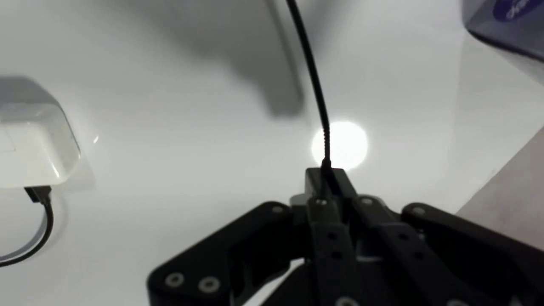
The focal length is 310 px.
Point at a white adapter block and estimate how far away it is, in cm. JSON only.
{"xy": [40, 155], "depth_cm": 17.0}
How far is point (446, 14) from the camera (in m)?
0.171
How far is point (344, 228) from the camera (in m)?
0.102
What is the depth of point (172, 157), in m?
0.209
